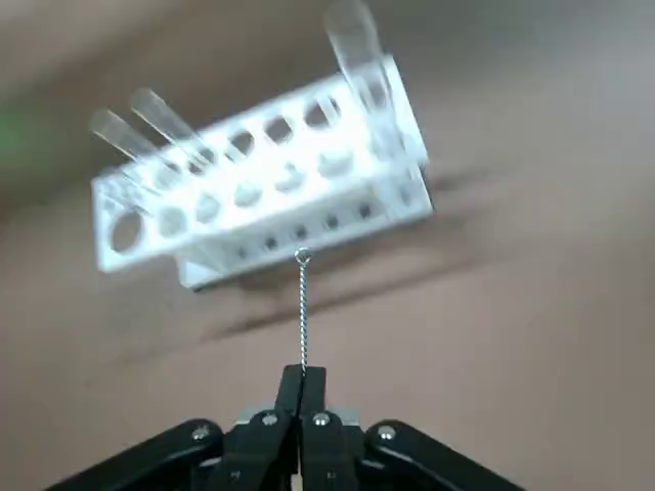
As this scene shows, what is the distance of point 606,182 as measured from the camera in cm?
28.5

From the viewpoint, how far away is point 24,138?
1.567ft

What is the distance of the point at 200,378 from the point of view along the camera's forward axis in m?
0.34

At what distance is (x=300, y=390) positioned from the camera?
0.13 metres

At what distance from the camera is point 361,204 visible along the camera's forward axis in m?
0.31

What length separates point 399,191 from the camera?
11.99 inches

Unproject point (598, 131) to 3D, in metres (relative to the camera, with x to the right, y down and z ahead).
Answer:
(0.202, -0.087, 0.295)

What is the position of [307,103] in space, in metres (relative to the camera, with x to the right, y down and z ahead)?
(-0.014, -0.095, 0.262)

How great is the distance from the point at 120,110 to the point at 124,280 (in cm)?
19.8

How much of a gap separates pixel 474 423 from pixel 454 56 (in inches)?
11.69

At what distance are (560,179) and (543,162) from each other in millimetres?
18

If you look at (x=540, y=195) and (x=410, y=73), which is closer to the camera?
(x=540, y=195)

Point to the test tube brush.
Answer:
(301, 306)

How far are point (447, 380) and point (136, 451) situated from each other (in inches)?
9.20

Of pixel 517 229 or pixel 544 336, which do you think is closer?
pixel 544 336

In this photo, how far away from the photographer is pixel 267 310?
13.14 inches

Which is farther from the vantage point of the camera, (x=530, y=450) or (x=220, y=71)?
(x=220, y=71)

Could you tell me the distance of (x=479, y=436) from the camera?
268 millimetres
